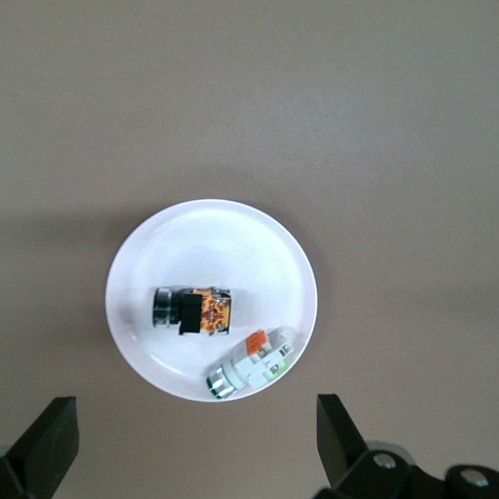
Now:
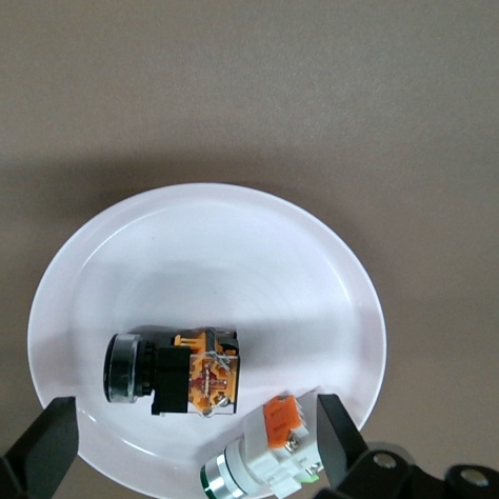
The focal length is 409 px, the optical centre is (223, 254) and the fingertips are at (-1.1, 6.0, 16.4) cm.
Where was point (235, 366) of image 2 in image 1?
[228, 305]
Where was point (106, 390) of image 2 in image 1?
[153, 319]
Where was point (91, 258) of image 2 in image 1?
[143, 244]
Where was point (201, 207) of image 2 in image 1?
[209, 213]
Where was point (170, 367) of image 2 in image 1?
[190, 304]
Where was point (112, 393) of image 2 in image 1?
[156, 320]
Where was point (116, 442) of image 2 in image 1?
[155, 363]
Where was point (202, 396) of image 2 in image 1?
[209, 323]
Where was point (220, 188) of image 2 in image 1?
[220, 202]
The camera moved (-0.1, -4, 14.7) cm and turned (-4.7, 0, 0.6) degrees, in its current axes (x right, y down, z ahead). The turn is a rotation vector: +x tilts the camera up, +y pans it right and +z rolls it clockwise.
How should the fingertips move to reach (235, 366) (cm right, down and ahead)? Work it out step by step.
Same point in image 1: (228, 305)
Lens distortion: small
Without the rotation = (228, 305) rotated by (4.7, 0, -0.6) degrees = (228, 271)
Shift in y = 271 − 366 = -95 px
Pixels from centre = 271 − 254 = 17 px
Depth = (focal length × move down − pixels from centre × move ahead) / shift = (409 × (-4) − 17 × 14.7) / (-95) = (-1636 − 249.9) / (-95) = -1885.9 / (-95) = 19.9 cm
Right of the camera = (x − centre x) × depth / focal length = (235 − 223) × 19.9 / 409 = 0.6 cm
Down from the camera = (y − centre y) × depth / focal length = (366 − 254) × 19.9 / 409 = 5.4 cm
Offset = (right, down, depth) − fingertips = (0.6, 5.4, 19.9) − (-1.1, 6.0, 16.4) = (1.7, -0.6, 3.5) cm
Between the fingers? no
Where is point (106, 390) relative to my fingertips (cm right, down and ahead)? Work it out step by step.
Same point in image 1: (153, 319)
Lens distortion: small
Without the rotation = (153, 319) rotated by (4.7, 0, -0.6) degrees = (154, 286)
Shift in y = 286 − 390 = -104 px
Pixels from centre = 286 − 254 = 32 px
Depth = (focal length × move down − pixels from centre × move ahead) / shift = (409 × (-4) − 32 × 14.7) / (-104) = (-1636 − 470.4) / (-104) = -2106.4 / (-104) = 20.3 cm
Right of the camera = (x − centre x) × depth / focal length = (106 − 223) × 20.3 / 409 = -5.8 cm
Down from the camera = (y − centre y) × depth / focal length = (390 − 254) × 20.3 / 409 = 6.8 cm
Offset = (right, down, depth) − fingertips = (-5.8, 6.8, 20.3) − (-1.1, 6.0, 16.4) = (-4.7, 0.8, 3.9) cm
Between the fingers? no
